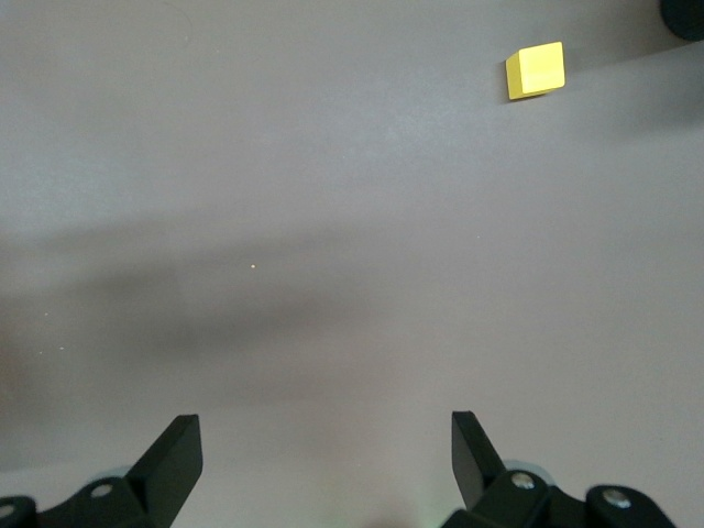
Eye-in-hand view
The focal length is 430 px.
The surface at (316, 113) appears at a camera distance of 21.6 in.
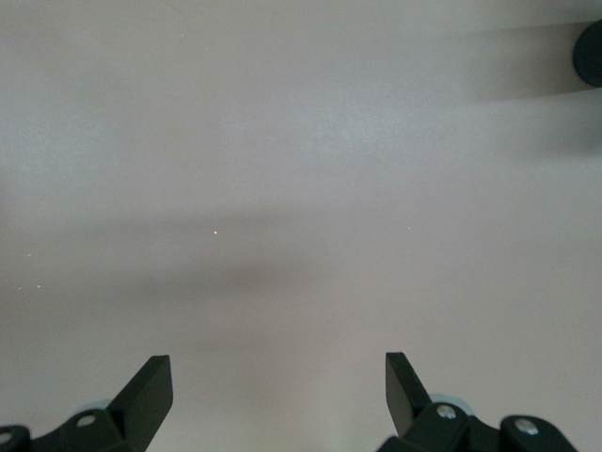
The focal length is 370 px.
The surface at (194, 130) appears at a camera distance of 22.2 in.
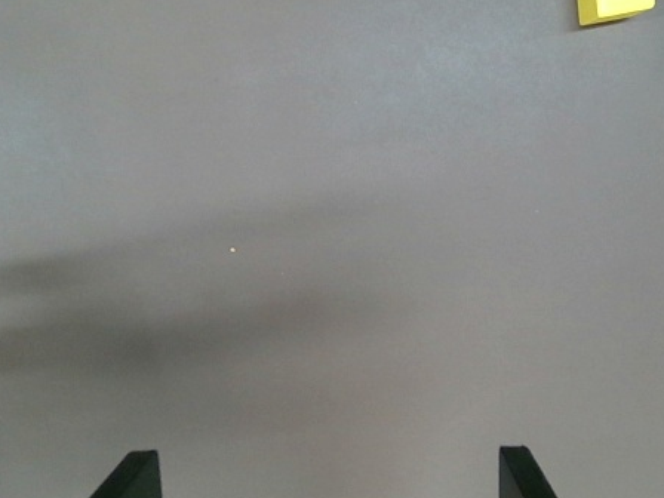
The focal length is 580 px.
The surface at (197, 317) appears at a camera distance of 24.1 in.
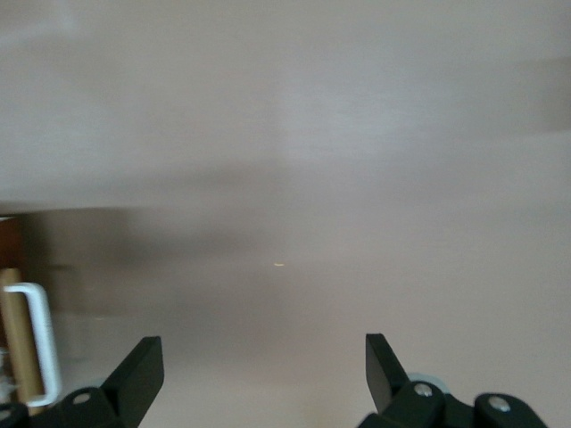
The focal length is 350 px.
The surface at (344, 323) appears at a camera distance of 22.3 in.
